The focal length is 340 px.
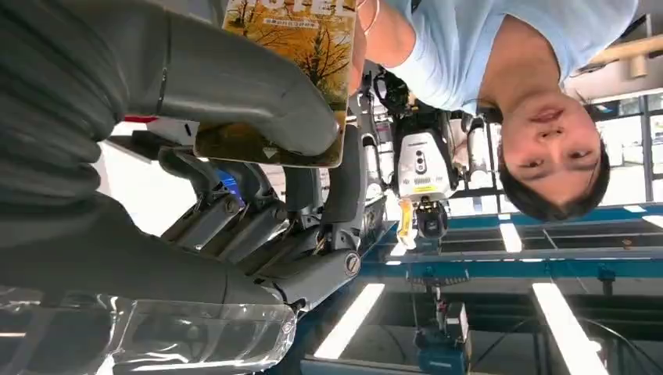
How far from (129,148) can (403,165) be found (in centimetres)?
125.0

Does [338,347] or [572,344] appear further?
[338,347]

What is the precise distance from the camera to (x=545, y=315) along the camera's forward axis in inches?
89.16

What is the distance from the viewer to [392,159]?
189.1cm

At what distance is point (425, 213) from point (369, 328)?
1.593m

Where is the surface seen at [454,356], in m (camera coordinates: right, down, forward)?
(0.650, 0.885, 1.781)

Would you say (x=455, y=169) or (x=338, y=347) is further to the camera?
(x=338, y=347)

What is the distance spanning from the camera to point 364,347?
2.795 meters

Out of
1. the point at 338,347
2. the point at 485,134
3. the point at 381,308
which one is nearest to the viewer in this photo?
the point at 485,134

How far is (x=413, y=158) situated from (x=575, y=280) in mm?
2399

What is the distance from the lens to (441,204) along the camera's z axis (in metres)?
1.851

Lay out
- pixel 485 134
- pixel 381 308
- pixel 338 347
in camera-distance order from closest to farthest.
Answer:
pixel 485 134
pixel 338 347
pixel 381 308

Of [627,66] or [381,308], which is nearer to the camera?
[627,66]

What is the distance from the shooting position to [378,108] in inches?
75.96

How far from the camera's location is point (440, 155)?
171.9 cm

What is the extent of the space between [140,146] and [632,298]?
3570mm

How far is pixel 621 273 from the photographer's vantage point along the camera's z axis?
9.437 feet

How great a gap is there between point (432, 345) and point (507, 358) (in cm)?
102.2

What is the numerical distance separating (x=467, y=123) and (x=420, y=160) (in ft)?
0.984

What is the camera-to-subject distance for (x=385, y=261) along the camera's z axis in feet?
13.771

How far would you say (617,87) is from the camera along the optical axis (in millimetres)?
1985

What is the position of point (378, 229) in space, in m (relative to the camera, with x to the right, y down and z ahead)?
(0.712, 0.610, 5.251)

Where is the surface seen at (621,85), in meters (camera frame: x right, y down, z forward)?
(1.705, -0.616, 1.969)
